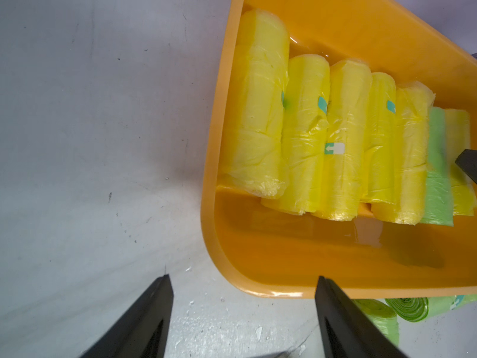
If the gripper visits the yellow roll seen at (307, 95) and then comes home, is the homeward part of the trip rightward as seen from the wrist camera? No
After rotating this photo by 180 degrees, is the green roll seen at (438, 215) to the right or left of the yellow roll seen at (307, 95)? Left
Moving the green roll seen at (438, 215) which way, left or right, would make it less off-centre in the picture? Left
